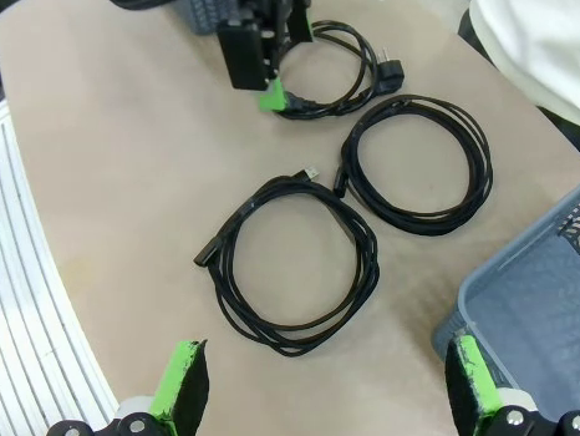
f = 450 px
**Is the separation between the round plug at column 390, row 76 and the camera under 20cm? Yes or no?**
No

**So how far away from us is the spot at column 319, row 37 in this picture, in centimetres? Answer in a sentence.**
The distance between the lens and the spot at column 319, row 37 is 57.8cm.

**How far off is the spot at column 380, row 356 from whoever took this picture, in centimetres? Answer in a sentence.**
From the viewpoint of this photo, the spot at column 380, row 356 is 39.9cm away.

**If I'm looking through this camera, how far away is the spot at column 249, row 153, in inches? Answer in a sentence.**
The spot at column 249, row 153 has a depth from the camera of 19.7in.

